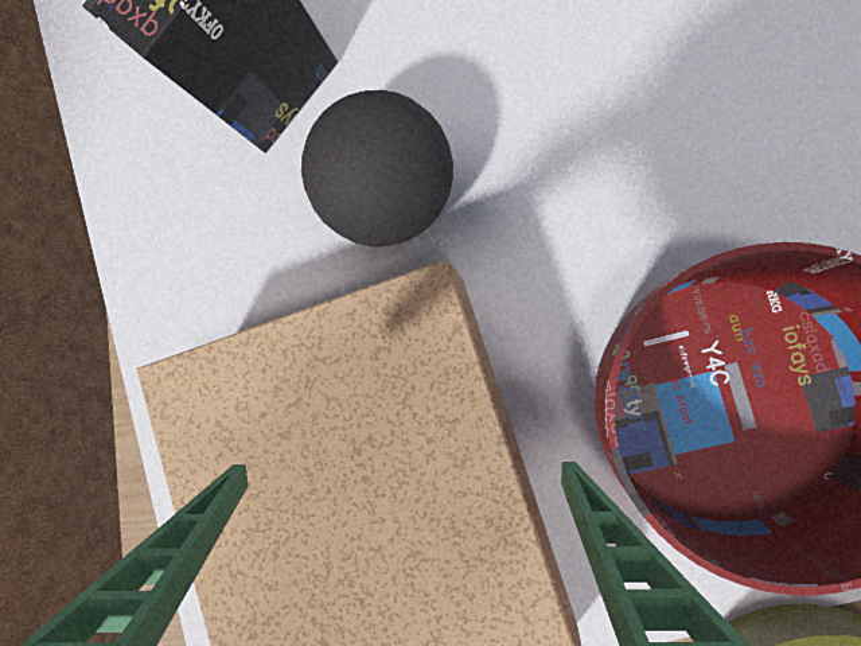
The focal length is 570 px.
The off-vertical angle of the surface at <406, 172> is 52 deg.
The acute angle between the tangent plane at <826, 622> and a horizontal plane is 90 deg.
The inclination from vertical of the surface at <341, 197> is 52 deg.
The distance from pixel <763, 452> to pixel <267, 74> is 9 inches.
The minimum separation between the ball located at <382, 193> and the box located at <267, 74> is 1 inch.
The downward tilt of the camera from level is 81 deg.
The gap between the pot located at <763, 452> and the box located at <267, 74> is 6 inches.
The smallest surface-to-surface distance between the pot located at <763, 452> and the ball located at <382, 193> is 3 inches.
